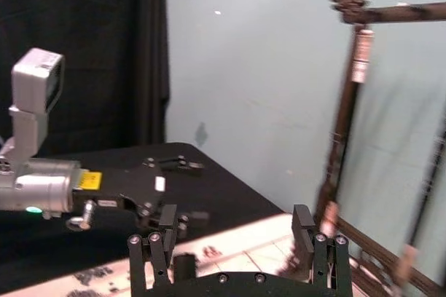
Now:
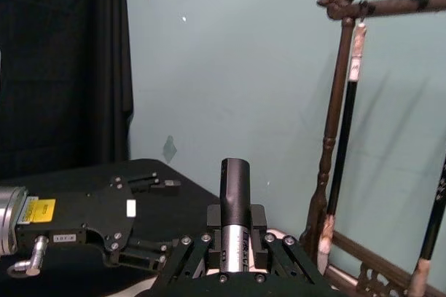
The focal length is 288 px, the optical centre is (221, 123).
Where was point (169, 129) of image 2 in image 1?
[201, 116]
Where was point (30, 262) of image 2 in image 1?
[82, 218]
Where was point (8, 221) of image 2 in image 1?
[67, 186]
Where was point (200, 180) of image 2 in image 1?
[228, 166]
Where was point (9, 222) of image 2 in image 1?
[67, 187]
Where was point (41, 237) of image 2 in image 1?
[90, 201]
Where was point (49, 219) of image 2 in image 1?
[96, 187]
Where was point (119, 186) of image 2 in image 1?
[152, 165]
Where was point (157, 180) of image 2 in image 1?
[183, 162]
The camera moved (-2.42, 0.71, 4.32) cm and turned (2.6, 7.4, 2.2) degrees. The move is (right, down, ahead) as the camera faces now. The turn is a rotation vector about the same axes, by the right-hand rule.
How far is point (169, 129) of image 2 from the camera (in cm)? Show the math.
Match in image 1: (201, 116)
Lens distortion: small
Corrected for the turn = (201, 116) rotated by (-2.6, -7.4, -2.2) degrees = (163, 131)
Shift in x = 163 - 169 = -6 px, too small to triangulate
Depth by eye ≈ 78.3 cm
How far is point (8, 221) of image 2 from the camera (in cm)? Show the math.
Match in image 1: (67, 186)
Lens distortion: small
Corrected for the turn = (67, 186) rotated by (-2.6, -7.4, -2.2) degrees = (16, 213)
Shift in x = 16 - 8 = 8 px, too small to triangulate
Depth by eye ≈ 23.6 cm
